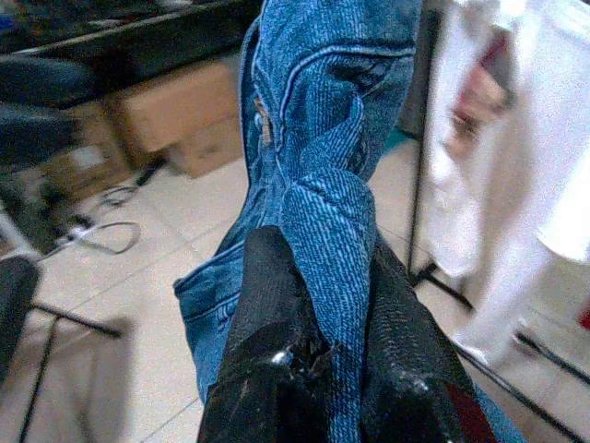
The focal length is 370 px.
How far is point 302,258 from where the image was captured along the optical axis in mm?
64

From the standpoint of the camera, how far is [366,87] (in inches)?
3.37

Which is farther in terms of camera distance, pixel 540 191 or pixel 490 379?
pixel 490 379

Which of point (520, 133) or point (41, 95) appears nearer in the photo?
point (41, 95)

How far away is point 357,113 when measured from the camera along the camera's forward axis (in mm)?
82

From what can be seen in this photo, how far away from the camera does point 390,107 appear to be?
0.307 feet

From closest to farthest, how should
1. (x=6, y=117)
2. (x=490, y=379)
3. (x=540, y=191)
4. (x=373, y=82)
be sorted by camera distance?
(x=373, y=82), (x=6, y=117), (x=540, y=191), (x=490, y=379)

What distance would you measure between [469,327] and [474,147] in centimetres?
43.1

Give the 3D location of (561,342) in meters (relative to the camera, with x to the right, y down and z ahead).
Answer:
(0.617, 0.289, 0.862)

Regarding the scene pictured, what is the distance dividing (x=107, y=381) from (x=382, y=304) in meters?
1.100

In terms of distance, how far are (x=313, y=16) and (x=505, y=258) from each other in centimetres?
64.3

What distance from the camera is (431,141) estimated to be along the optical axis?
720 millimetres

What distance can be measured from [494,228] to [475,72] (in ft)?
0.995

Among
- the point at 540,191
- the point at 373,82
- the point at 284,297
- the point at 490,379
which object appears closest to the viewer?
the point at 284,297

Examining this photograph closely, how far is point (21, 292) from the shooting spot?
82.2 centimetres

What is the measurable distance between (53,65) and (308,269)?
188mm

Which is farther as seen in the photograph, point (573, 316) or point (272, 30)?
point (573, 316)

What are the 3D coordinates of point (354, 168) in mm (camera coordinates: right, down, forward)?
(12, -10, 79)

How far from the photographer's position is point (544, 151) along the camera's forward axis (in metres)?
0.512

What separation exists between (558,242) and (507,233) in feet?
0.501

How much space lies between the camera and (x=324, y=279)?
0.061m

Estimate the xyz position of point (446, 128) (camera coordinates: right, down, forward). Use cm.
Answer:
(26.8, -15.8, 65.9)

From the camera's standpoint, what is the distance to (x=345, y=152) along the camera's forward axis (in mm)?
77
